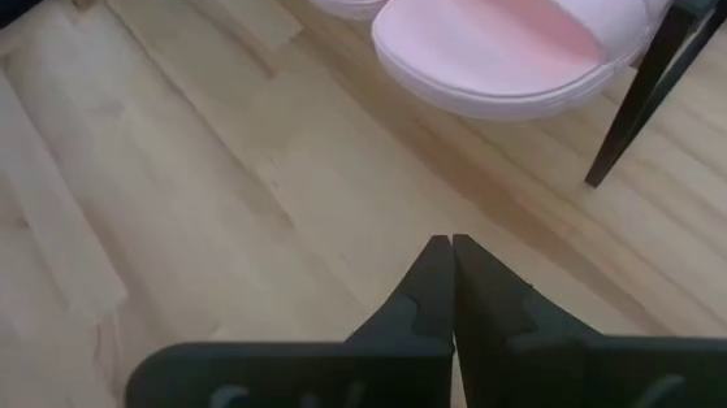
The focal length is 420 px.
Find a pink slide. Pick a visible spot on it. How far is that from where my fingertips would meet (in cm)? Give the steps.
Where the fingertips would meet: at (453, 249), depth: about 10.9 cm
Pink slide: at (524, 17), depth: about 17.5 cm
Ahead = object depth - fingertip depth = 17.5 - 10.9 = 6.6 cm
Right of the fingertips: about 3.6 cm
Down from the fingertips: about -8.5 cm
Total distance = sqrt(ahead^2 + right^2 + down^2) = sqrt(6.6^2 + 3.6^2 + (-8.5)^2) = 11.3 cm
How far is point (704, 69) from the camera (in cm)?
34.1
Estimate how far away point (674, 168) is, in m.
0.315
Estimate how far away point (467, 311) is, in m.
0.082
